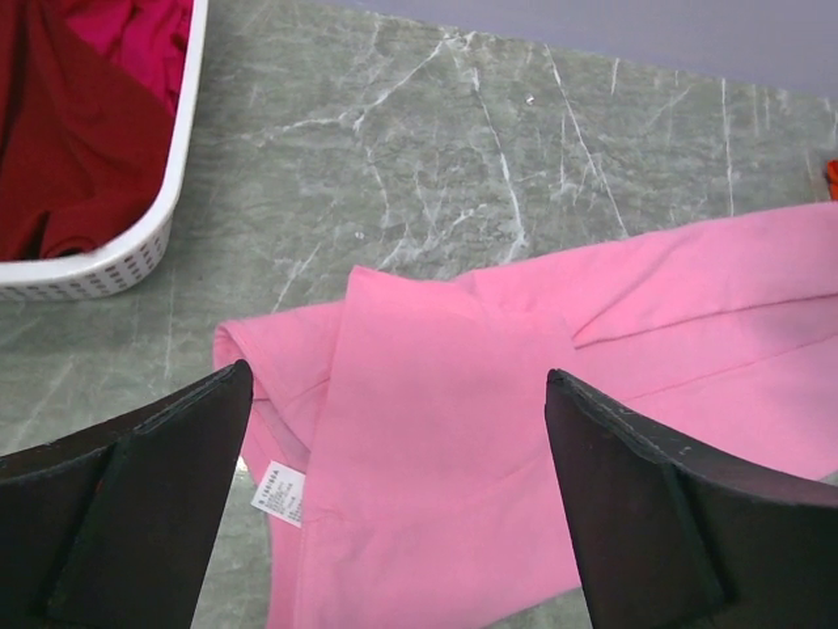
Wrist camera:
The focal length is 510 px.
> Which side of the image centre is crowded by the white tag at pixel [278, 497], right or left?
Left
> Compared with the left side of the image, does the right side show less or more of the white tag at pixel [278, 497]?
Less
